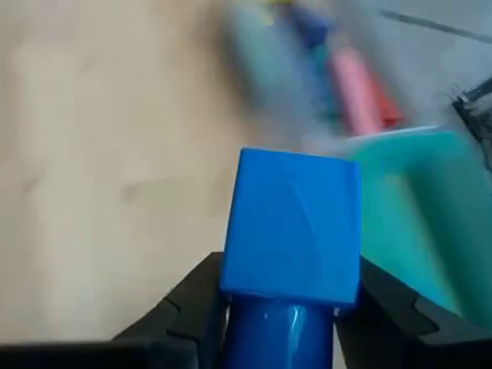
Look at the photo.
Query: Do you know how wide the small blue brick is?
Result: 0.028 m, roughly.
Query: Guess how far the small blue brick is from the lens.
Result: Roughly 0.079 m from the viewpoint.
